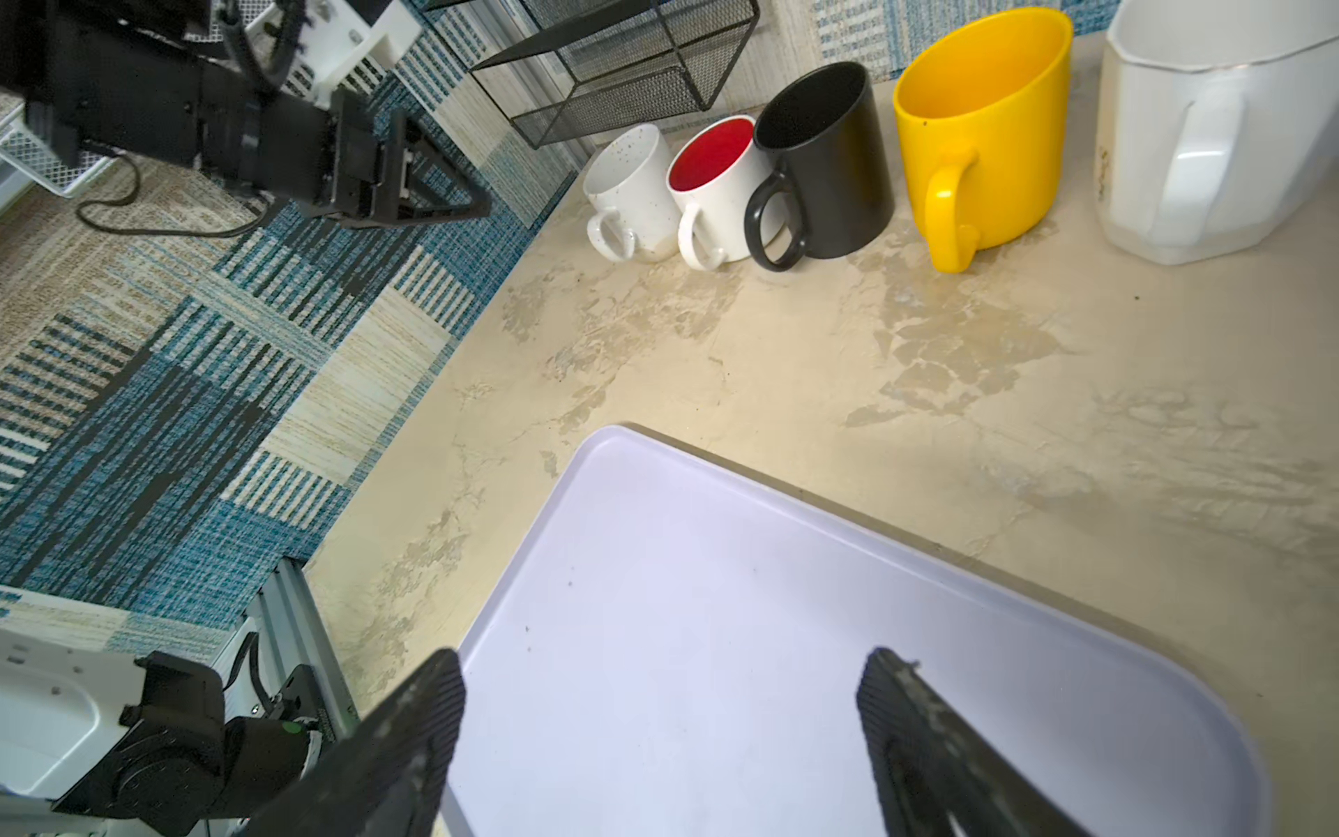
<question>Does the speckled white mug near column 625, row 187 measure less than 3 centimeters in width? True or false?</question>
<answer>False.</answer>
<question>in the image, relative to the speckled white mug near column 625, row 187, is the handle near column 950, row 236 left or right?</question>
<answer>Right.</answer>
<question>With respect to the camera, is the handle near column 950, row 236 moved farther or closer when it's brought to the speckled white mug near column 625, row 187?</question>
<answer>Farther.</answer>
